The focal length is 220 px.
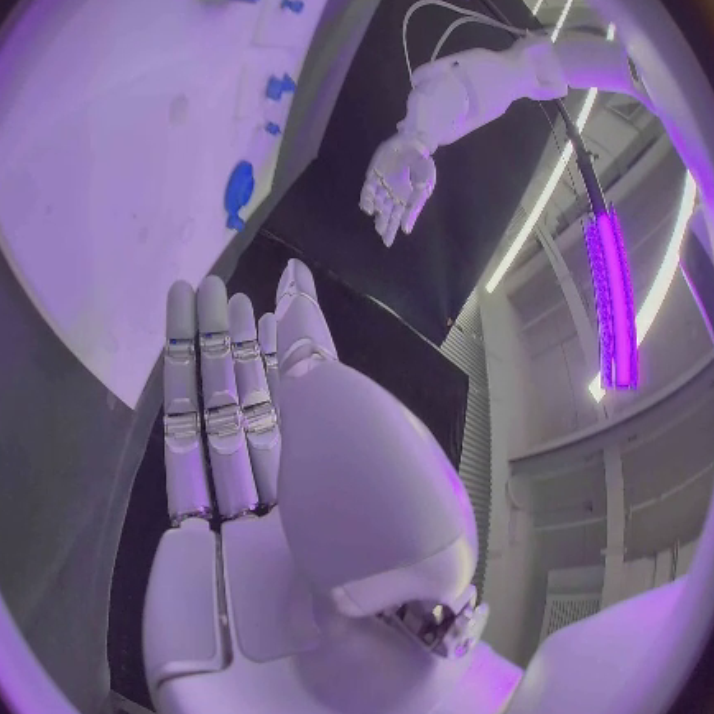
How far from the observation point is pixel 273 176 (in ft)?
1.145

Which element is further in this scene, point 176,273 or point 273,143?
point 273,143

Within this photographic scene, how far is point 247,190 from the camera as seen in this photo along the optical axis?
23.6 centimetres

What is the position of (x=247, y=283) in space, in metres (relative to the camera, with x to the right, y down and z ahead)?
(-0.435, -0.239, 0.804)

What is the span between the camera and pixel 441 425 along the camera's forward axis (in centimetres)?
108.4

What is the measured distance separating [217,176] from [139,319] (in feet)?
0.481

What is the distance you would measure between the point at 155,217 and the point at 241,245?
0.812ft

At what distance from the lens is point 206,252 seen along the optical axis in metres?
0.235

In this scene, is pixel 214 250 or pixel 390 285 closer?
pixel 214 250

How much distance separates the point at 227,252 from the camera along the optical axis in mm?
305

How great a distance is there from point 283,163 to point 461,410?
1.229 metres

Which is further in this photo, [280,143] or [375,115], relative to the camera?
[375,115]

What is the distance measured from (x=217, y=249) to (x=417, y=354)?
3.214ft

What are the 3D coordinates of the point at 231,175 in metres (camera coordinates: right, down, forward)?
(-0.147, -0.179, 0.207)

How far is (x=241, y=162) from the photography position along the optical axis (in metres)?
0.211

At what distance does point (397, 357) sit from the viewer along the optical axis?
103.7cm

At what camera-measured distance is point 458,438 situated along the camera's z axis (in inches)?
44.36

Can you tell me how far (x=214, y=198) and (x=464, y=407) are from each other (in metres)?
1.318

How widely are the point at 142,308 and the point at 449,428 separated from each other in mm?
1237

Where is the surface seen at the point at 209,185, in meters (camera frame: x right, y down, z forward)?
(-0.151, -0.148, 0.175)

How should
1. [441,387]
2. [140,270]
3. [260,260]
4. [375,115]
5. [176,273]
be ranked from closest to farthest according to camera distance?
[140,270], [176,273], [375,115], [260,260], [441,387]

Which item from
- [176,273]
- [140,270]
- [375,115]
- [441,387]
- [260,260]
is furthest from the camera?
[441,387]

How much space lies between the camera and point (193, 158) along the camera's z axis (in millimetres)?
129
